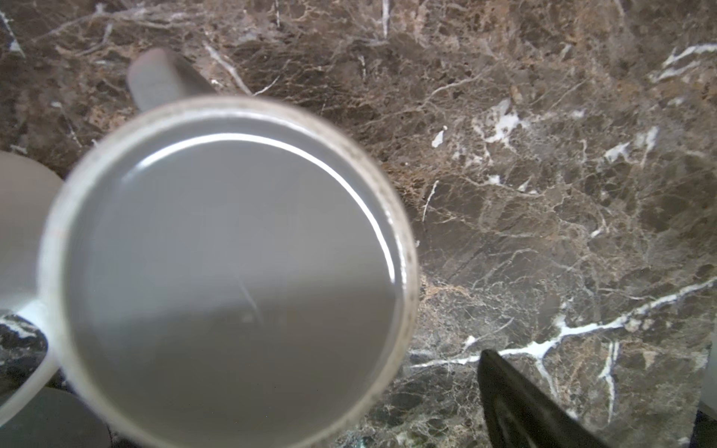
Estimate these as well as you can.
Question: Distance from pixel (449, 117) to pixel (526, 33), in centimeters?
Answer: 7.2 cm

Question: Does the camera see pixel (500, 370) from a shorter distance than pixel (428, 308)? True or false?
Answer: true

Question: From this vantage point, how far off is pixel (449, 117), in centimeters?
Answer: 16.5 cm

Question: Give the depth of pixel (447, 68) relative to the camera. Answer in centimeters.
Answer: 16.1 cm

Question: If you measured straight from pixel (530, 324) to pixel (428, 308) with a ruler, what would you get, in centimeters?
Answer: 8.3 cm

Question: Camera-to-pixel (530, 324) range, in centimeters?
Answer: 19.1 cm

